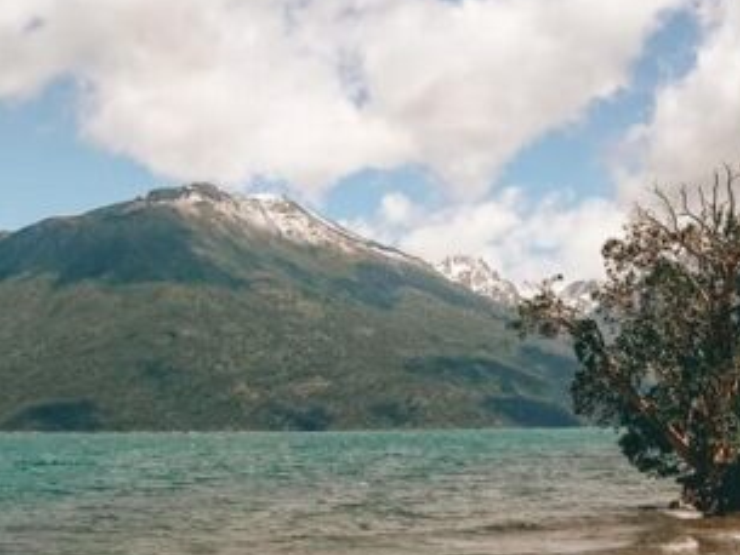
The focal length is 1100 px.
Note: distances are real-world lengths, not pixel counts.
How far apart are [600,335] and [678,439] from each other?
7492 millimetres

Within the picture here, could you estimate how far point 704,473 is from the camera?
232 ft

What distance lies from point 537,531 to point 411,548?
10.7 m

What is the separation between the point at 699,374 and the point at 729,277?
5980 mm

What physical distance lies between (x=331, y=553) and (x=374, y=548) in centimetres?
297

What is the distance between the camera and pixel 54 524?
203 ft

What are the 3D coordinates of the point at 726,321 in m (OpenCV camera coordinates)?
(20.50, 2.50, 70.75)

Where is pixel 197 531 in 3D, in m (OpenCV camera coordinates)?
(-9.27, 13.60, 58.42)

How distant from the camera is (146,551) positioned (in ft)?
161

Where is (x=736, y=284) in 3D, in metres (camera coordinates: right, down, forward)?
(21.05, 0.34, 70.72)

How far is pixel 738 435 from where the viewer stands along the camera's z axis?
69780 millimetres

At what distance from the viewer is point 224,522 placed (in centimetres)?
6413

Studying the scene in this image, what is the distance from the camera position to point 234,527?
61.3m

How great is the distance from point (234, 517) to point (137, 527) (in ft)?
27.2

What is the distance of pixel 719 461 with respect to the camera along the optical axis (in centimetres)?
7012

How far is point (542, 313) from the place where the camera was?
7403 centimetres

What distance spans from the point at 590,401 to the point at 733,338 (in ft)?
29.5

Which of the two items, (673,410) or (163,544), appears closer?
(163,544)

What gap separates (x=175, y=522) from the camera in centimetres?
6351

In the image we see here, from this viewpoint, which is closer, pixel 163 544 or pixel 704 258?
pixel 163 544
